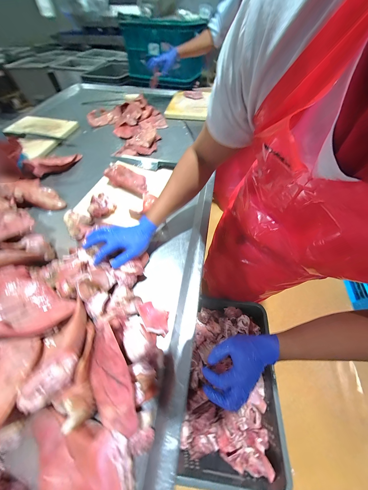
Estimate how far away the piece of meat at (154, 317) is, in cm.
36.4
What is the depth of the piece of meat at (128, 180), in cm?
60.6
